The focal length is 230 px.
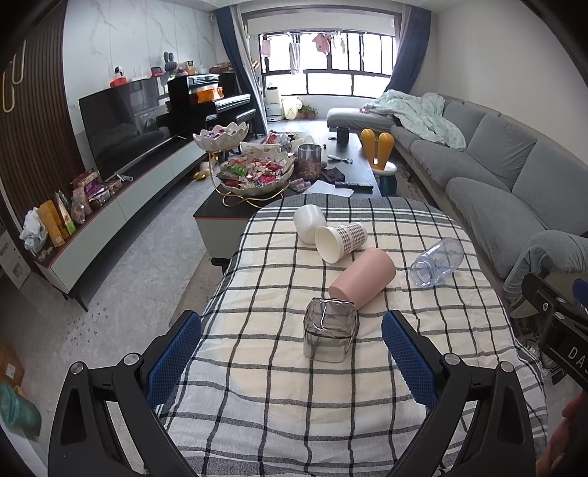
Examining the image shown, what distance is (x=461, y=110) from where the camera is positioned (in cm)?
149.9

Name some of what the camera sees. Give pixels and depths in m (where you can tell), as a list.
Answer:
- smoky glass cup (330,330)
- plaid paper cup (340,240): 0.408 m
- dark coffee table (353,173): 0.975 m
- clear bottle (437,261)
- checked cloth table (279,396): 0.263 m
- TV cabinet (121,206): 1.174 m

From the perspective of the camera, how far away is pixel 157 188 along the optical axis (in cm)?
153.3

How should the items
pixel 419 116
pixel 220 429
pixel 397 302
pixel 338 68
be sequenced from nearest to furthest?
pixel 220 429, pixel 397 302, pixel 419 116, pixel 338 68

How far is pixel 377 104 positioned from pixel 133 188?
287.7 cm

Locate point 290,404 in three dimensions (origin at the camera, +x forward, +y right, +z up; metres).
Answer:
(0.254, -0.001, -0.212)

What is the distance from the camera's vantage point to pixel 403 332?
83 mm

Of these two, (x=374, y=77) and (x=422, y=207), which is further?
(x=374, y=77)

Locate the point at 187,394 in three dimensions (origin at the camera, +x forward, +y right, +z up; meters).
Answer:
(0.232, -0.137, -0.194)

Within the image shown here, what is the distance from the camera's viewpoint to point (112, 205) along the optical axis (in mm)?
1083

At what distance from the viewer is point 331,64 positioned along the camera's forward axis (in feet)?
11.02

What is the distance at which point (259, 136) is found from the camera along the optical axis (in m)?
3.09

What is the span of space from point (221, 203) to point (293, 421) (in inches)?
29.97

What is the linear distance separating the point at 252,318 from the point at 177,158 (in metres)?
1.89

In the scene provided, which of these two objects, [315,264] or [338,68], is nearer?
[315,264]

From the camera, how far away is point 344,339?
0.25 metres

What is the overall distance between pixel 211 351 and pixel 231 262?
21.4 centimetres

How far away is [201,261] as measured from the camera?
118.4 cm
